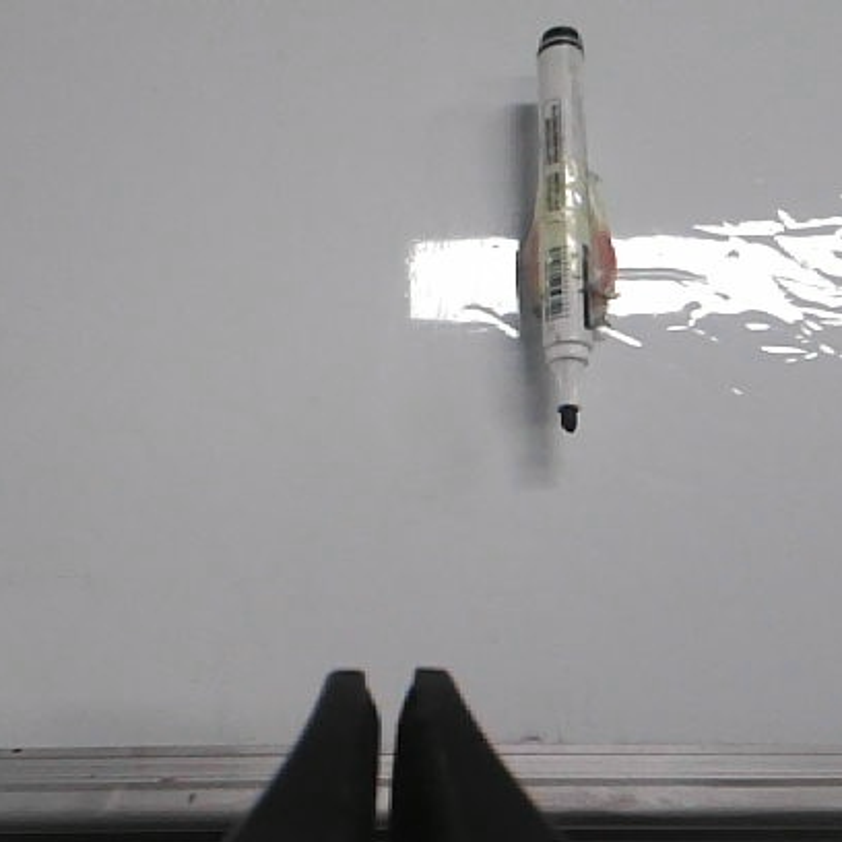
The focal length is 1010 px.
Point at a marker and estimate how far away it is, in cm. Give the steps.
Location: (568, 263)
Edge pixels: (527, 235), (606, 223)
Size in pixels = sqrt((606 - 527)**2 + (235 - 223)**2) = 80 px
True size ~ 2.6 cm
Distance = focal length * true size / size in pixels = 1010 * 2.6 / 80 = 32.8 cm
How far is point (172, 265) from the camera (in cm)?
32.7
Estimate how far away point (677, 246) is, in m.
0.34
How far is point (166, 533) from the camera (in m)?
0.30
